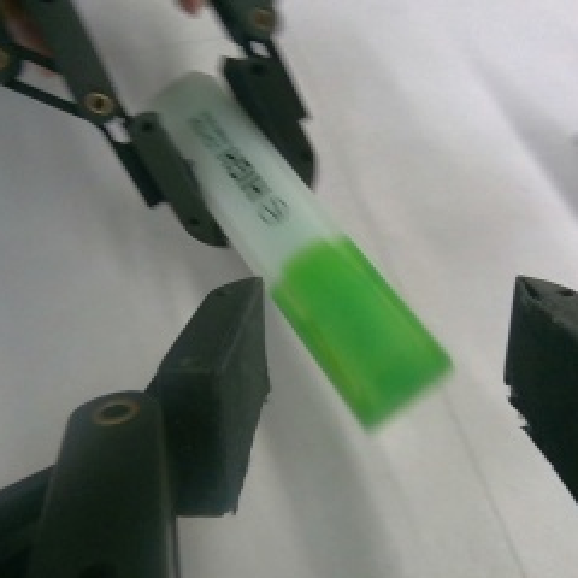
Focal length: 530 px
Q: How far should the jaws open to grab the green cap at (362, 331)? In centimeters, please. Round it.
A: about 2 centimetres
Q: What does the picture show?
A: A dark gripper holds a whitish tube-shaped object with a bright green end above a white surface, while the dark jaws of your own gripper are open in the foreground.
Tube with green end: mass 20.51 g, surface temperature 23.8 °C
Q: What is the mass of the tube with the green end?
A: The tube's mass is 20.51 g.
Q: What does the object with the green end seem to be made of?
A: Plastic, by the look of it
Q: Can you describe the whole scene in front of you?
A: Your open, dark gripper jaws are on either side of the lower part of the view. Between and beyond them, a second dark gripper holds a slanted whitish tube with dark printing and a bright green end. The background is a plain white surface with faint creases or lines.
